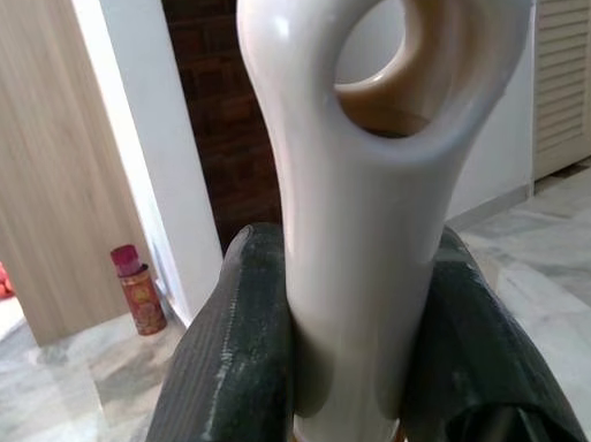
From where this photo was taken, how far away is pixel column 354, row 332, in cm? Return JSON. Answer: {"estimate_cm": 6.3}
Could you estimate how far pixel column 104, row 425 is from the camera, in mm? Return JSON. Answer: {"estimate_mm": 1223}
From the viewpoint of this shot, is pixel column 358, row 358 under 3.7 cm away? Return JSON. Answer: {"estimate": false}
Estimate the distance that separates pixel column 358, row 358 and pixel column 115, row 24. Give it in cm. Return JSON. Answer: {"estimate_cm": 119.8}
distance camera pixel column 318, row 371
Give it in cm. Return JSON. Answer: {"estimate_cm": 6.9}
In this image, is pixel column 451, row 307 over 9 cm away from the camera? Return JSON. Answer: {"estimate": false}
